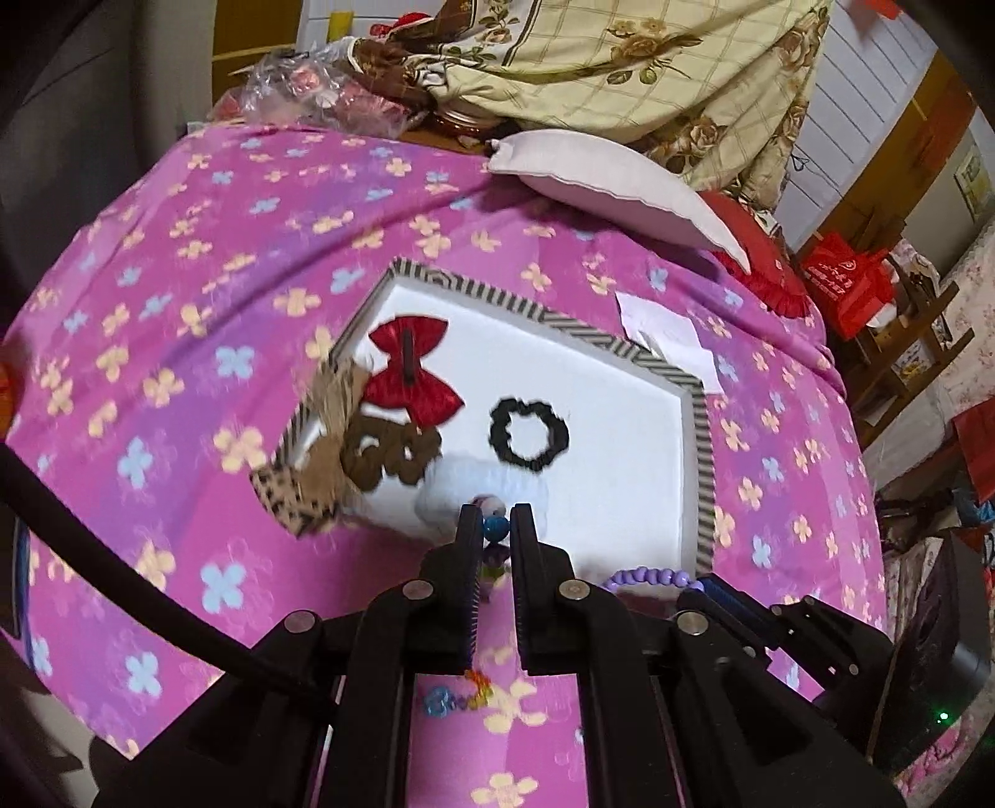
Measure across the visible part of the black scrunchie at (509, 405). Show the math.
Physical size ≈ 6.5 cm
Edge pixels: (490, 432), (568, 439)
Size in the image = √((568 − 490)² + (439 − 432)²) = 78 px
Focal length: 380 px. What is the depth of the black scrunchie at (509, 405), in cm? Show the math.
Depth = focal length × physical size / size in the image = 380 × 6.5 / 78 = 31.7 cm
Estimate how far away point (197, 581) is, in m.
0.182
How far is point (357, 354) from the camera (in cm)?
29.9
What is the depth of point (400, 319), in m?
0.309
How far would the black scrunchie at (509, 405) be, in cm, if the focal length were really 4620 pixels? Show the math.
Depth = focal length × physical size / size in the image = 4620 × 6.5 / 78 = 385.0 cm
